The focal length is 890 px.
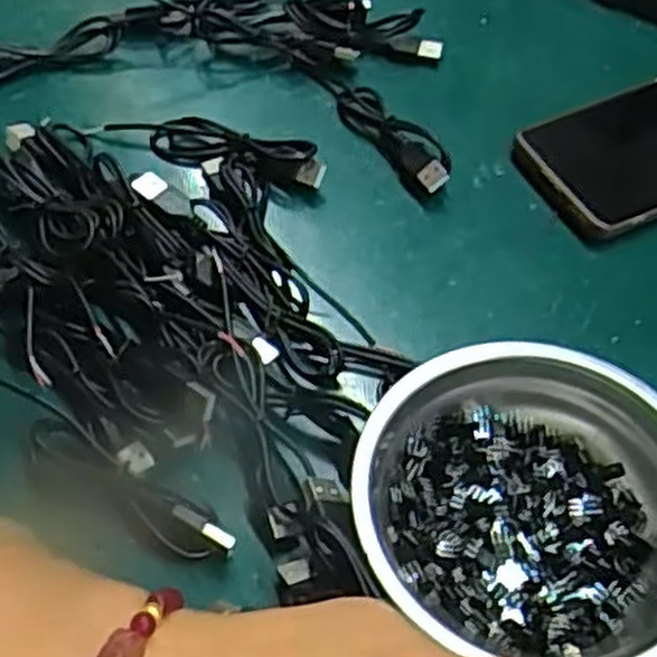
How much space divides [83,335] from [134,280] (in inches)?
1.27

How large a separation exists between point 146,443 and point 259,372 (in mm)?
53

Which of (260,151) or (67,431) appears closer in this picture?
(67,431)

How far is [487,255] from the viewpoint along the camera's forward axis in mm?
421

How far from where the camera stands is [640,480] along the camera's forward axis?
34.1 cm

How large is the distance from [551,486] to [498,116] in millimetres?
209

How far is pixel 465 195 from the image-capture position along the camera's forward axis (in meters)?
0.44

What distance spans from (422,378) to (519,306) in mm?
89

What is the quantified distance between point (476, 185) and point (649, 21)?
6.27 inches

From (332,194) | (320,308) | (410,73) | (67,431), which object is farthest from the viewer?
(410,73)

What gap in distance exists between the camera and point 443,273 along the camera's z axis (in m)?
0.41

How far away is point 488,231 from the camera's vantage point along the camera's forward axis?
43.1 cm

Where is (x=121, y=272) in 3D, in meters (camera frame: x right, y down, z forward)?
(-0.089, -0.024, 0.383)

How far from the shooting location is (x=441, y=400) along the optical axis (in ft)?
1.13

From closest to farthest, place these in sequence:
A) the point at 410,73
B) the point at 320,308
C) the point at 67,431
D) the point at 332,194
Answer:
the point at 67,431, the point at 320,308, the point at 332,194, the point at 410,73

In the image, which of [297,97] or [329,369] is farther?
[297,97]

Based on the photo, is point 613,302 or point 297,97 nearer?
point 613,302

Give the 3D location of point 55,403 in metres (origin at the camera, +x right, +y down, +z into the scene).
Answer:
(-0.108, 0.030, 0.352)

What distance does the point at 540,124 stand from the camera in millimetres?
460

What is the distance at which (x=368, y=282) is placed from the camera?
410 mm

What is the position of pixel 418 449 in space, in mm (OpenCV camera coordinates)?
(34, 46, 339)

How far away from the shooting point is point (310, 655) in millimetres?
211

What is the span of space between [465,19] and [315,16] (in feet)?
0.29
